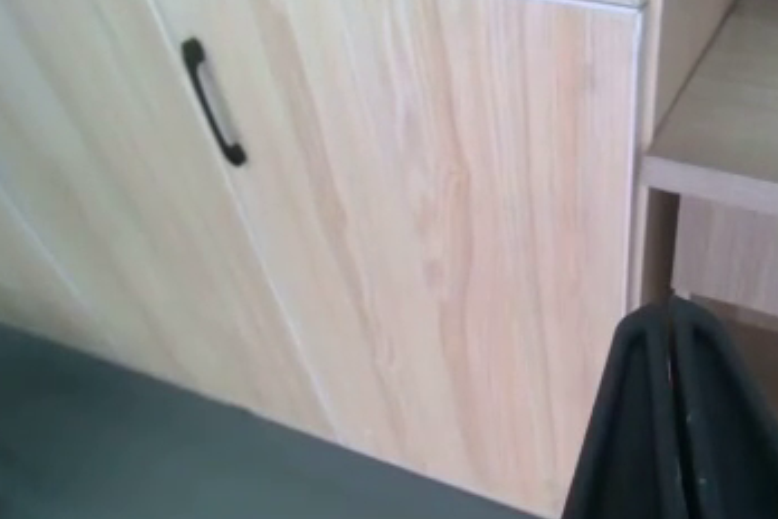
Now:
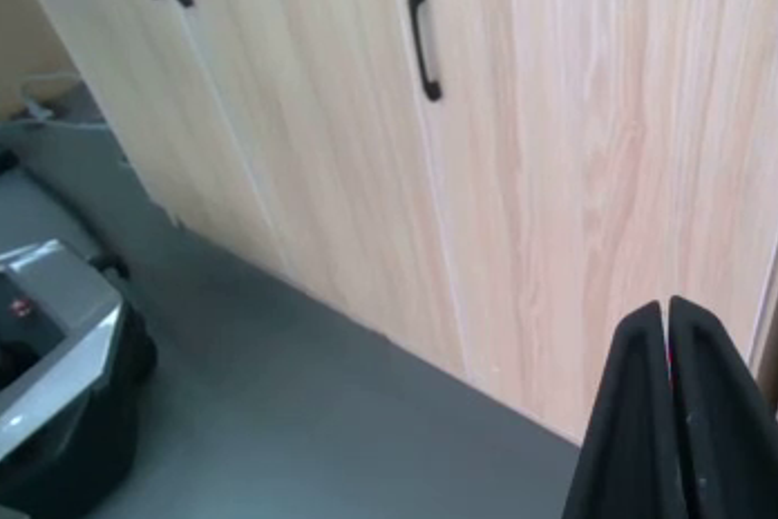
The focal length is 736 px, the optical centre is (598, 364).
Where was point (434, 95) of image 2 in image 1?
[237, 158]
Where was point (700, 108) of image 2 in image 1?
[522, 147]
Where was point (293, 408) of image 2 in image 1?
[151, 506]
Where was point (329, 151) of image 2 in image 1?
[136, 227]
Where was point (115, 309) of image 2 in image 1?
out of view
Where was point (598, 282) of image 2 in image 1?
[454, 332]
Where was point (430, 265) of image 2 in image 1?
[274, 334]
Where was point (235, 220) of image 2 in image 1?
[48, 310]
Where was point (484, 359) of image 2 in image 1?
[352, 421]
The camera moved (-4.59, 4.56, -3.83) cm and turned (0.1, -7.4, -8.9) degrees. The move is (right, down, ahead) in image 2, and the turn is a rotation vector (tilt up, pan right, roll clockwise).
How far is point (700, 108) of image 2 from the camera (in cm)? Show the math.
Match in image 1: (522, 147)
Lens distortion: small
With the camera's turn undone = (522, 147) rotated by (-0.1, 7.4, 8.9) degrees = (651, 147)
Disparity in x = 651 - 700 = -49 px
Pixels from centre = 651 - 598 = 53 px
Depth = (focal length * move right - pixels from centre * move ahead) / disparity = (736 * (-4.59) - 53 * (-3.83)) / (-49) = (-3378.24 - (-202.99)) / (-49) = -3175.25 / (-49) = 64.8 cm
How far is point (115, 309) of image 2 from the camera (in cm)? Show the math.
Match in image 1: out of view, so can't triangulate
Depth: about 102.7 cm
